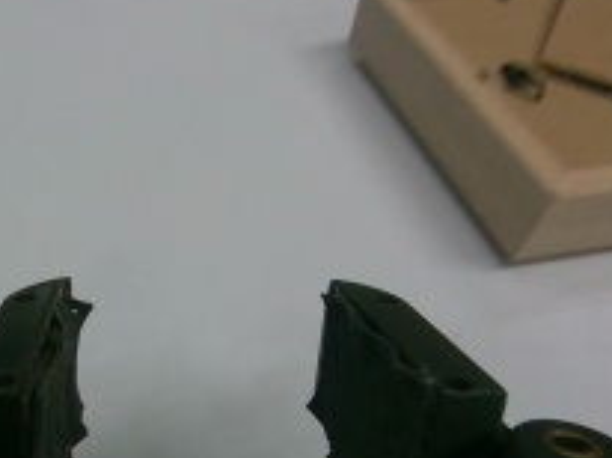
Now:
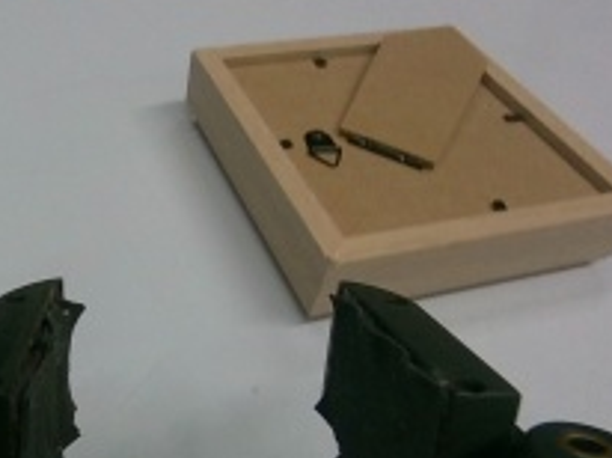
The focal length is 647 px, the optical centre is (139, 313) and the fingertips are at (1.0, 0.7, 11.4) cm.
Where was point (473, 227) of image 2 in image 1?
out of view
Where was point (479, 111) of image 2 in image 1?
out of view
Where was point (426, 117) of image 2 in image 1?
out of view
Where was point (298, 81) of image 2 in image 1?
[487, 14]
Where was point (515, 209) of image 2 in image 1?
out of view
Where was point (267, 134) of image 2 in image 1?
[460, 67]
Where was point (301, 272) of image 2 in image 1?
[505, 212]
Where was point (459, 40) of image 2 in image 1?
out of view
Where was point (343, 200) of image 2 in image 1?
[554, 135]
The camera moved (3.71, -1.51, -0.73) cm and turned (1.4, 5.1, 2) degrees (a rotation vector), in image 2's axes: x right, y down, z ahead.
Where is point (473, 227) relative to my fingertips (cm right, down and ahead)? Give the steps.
Same point in image 1: out of view, so can't triangulate
Depth ≈ 19.7 cm
Right of the camera = (x − centre x) × depth / focal length = (473 − 139) × 19.7 / 647 = 10.2 cm
Down from the camera = (y − centre y) × depth / focal length = (227 − 313) × 19.7 / 647 = -2.6 cm
Offset = (right, down, depth) − fingertips = (10.2, -2.6, 19.7) − (1.0, 0.7, 11.4) = (9.2, -3.3, 8.3) cm
Between the fingers? no
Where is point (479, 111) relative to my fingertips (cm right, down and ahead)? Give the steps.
Same point in image 1: out of view, so can't triangulate
Depth ≈ 24.3 cm
Right of the camera = (x − centre x) × depth / focal length = (479 − 139) × 24.3 / 647 = 12.8 cm
Down from the camera = (y − centre y) × depth / focal length = (111 − 313) × 24.3 / 647 = -7.6 cm
Offset = (right, down, depth) − fingertips = (12.8, -7.6, 24.3) − (1.0, 0.7, 11.4) = (11.8, -8.3, 12.9) cm
Between the fingers? no
